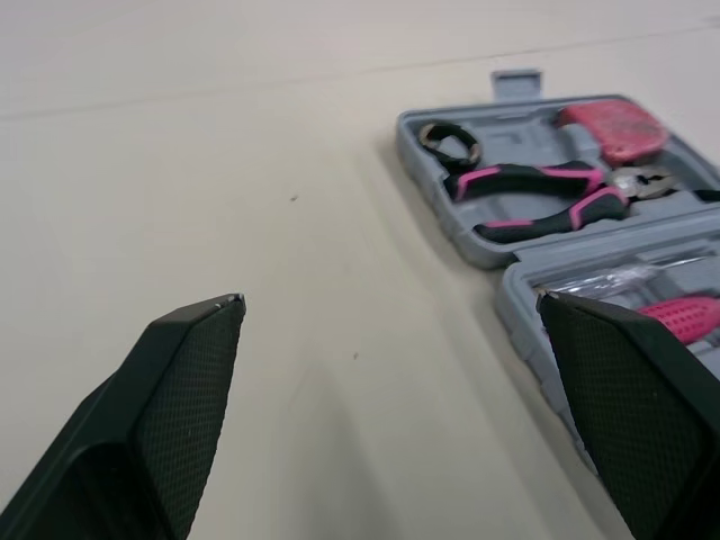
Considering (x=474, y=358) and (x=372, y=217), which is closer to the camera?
(x=474, y=358)

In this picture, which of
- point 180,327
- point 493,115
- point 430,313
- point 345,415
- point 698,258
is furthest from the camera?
point 493,115

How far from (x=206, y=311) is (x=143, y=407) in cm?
2.6

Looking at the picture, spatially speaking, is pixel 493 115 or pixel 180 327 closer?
pixel 180 327

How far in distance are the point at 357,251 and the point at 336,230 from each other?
0.69 inches

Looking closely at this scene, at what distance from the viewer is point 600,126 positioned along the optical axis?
30.2 centimetres

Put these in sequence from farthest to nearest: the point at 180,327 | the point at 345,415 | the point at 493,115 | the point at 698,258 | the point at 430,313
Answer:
the point at 493,115 > the point at 698,258 > the point at 430,313 > the point at 345,415 > the point at 180,327

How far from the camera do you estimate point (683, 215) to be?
0.839 feet

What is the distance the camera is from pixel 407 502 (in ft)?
0.496

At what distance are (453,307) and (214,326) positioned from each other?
142 millimetres

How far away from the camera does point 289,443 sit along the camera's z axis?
0.517 ft

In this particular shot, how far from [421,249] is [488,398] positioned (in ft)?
0.270

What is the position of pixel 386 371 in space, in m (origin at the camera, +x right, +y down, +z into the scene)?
(0.012, 0.041, 0.181)

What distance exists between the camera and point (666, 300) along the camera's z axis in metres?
0.216

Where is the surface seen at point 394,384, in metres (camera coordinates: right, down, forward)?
(0.015, 0.046, 0.177)

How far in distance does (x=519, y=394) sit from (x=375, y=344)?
6.3 centimetres

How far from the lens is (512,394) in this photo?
0.589ft

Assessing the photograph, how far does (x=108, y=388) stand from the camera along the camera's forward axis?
0.200 ft

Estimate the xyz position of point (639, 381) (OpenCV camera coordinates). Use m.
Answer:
(0.044, 0.017, 0.067)

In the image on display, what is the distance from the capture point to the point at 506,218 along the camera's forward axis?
239 millimetres

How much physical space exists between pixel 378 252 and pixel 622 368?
0.156 metres

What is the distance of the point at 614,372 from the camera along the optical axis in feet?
0.239
